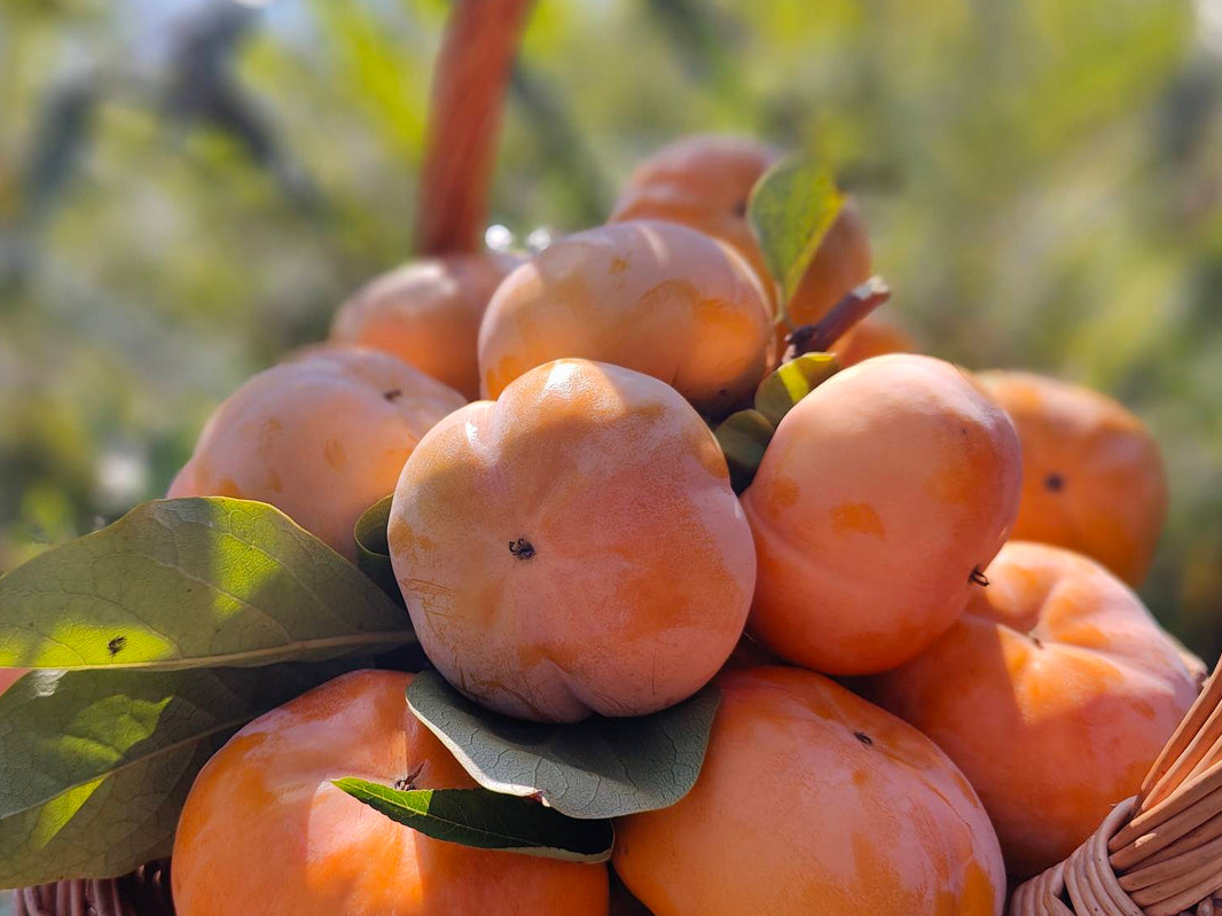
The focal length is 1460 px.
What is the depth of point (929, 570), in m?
0.285
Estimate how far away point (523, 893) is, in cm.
26.6
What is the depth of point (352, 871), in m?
0.260
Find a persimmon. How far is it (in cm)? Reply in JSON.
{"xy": [370, 908], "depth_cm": 25.7}
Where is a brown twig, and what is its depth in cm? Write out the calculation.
Position in the image: (838, 318)
Endpoints: (782, 359), (890, 284)
Span in the image = √((890 - 782)² + (359 - 284)²) = 131 px
Real span ≈ 3.0 cm
Distance = focal length · real span / span in the image = 1460 · 3.0 / 131 = 33.4 cm
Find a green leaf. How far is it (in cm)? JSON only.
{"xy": [177, 596], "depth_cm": 29.0}
